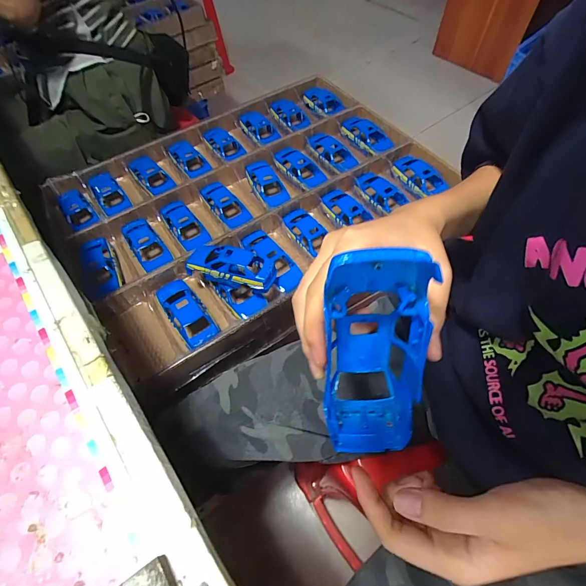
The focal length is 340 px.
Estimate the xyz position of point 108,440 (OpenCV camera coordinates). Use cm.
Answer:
(-11.6, 9.3, 21.8)

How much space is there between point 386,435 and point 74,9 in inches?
32.48

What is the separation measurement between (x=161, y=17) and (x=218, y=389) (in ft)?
3.691

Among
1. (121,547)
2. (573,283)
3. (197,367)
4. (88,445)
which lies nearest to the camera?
(121,547)

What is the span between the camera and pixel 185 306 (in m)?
0.484

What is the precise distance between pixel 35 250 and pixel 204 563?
276mm

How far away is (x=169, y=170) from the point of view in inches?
27.77

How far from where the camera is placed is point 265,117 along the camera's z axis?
28.39 inches

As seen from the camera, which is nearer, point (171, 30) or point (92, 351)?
point (92, 351)

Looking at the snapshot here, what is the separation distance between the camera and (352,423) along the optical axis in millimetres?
229

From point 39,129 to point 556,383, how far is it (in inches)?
36.84

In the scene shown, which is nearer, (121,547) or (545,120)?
(121,547)

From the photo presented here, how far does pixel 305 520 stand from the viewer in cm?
82.5

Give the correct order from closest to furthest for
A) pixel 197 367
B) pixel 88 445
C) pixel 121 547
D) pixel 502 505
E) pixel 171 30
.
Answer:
1. pixel 502 505
2. pixel 121 547
3. pixel 88 445
4. pixel 197 367
5. pixel 171 30

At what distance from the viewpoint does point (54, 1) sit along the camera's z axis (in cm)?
56.9

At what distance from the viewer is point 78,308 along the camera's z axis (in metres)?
0.269

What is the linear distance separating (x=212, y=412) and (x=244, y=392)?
4.7cm

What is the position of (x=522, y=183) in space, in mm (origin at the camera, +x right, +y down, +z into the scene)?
(176, -84, 264)

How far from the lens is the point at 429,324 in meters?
0.171

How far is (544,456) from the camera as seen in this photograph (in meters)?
0.302

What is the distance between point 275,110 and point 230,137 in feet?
0.421

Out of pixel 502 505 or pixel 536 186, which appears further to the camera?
pixel 536 186

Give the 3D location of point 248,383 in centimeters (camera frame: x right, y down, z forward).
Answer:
(-5.6, 11.4, 43.4)
